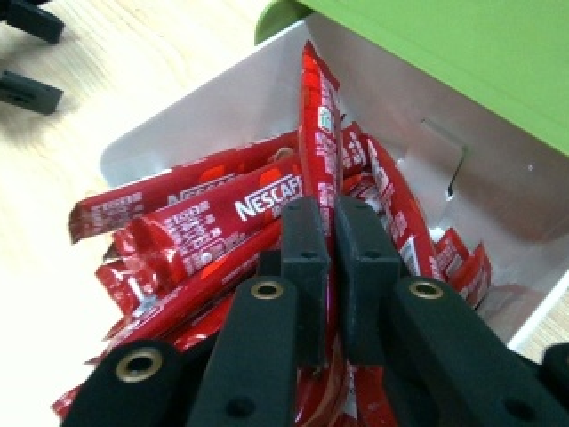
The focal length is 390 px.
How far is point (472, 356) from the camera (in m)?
0.06
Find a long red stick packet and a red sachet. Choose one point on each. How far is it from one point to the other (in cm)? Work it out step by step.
Long red stick packet: at (182, 235), depth ~ 13.3 cm
Red sachet: at (408, 228), depth ~ 13.4 cm
Offset across the image ~ 7.8 cm
Depth offset = 13.4 - 13.3 = 0.1 cm
Total distance = sqrt(offset across the image**2 + depth offset**2) = sqrt(7.8**2 + 0.1**2) = 7.8 cm
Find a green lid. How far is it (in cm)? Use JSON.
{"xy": [553, 61], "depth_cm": 13.1}
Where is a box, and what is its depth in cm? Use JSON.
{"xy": [539, 191], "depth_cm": 15.7}
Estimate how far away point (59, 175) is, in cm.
27.9
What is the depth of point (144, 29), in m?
0.37
